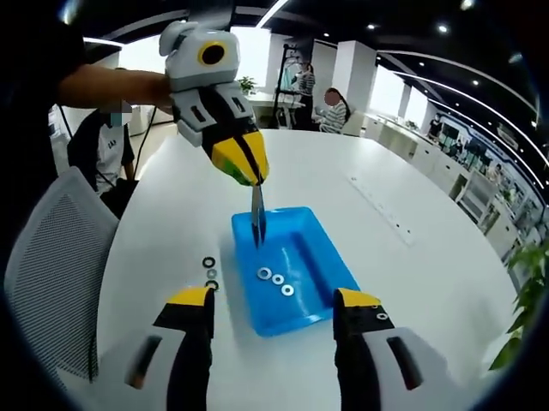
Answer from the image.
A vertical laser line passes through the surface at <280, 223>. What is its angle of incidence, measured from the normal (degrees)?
81
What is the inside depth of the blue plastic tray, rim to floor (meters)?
0.050
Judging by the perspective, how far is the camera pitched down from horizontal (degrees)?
38
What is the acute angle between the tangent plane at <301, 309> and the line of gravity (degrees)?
89
